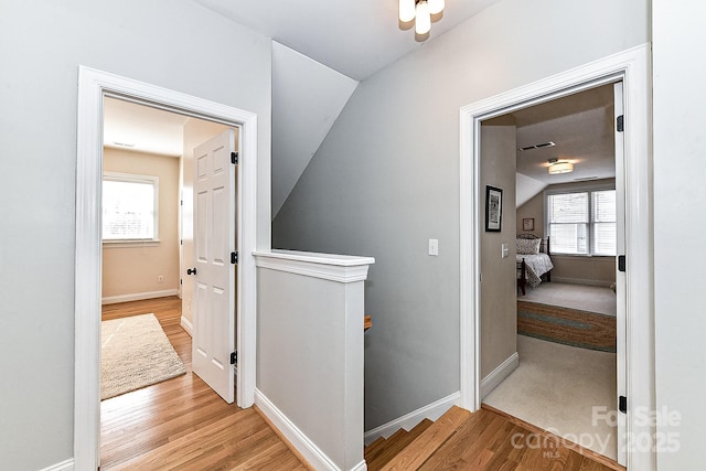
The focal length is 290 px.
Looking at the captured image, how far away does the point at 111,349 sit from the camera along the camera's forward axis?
10.4 ft

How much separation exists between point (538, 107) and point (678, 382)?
2627 mm

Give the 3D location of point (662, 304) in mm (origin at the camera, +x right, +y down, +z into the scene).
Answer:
(1278, 287, 1212)

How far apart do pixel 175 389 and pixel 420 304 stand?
2.13 m

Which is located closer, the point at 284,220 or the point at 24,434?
the point at 24,434

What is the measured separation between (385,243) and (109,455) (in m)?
2.30

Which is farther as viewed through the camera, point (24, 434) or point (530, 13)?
point (530, 13)

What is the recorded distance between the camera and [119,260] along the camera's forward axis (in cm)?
508

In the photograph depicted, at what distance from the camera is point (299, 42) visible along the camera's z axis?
235 centimetres

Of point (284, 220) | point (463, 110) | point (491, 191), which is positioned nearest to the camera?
point (463, 110)

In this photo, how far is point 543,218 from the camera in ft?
24.7

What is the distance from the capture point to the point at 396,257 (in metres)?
2.56

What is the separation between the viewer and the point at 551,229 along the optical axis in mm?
7504

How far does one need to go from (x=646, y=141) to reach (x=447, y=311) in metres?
1.44

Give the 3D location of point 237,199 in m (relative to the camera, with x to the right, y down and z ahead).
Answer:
(-0.88, -0.28, 2.24)

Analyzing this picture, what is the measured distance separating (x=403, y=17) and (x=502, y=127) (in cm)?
156

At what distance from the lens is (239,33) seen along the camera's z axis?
83.7 inches

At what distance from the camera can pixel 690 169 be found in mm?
1156

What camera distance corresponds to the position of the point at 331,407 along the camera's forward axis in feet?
4.92

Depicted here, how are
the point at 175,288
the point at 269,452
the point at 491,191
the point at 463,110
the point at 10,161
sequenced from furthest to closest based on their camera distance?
the point at 175,288, the point at 491,191, the point at 463,110, the point at 269,452, the point at 10,161

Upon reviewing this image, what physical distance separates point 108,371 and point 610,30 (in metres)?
4.36

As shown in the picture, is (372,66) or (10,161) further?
(372,66)

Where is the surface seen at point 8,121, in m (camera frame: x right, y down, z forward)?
(-1.61, -0.53, 1.37)
